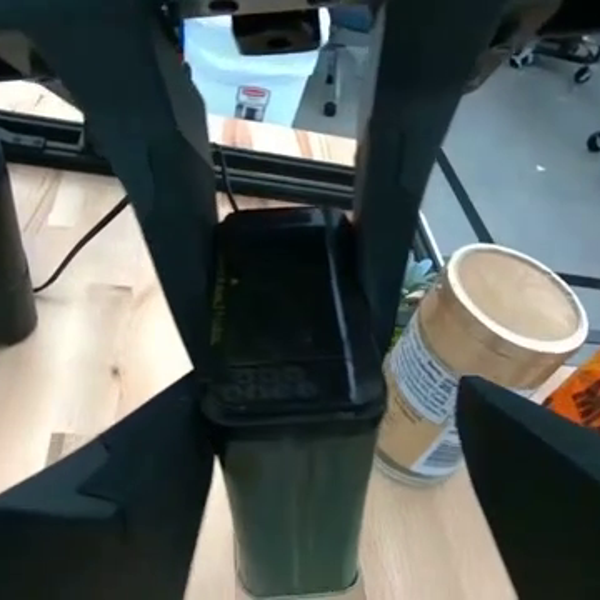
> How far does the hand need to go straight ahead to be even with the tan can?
8.2 centimetres
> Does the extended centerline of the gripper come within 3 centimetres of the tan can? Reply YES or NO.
NO
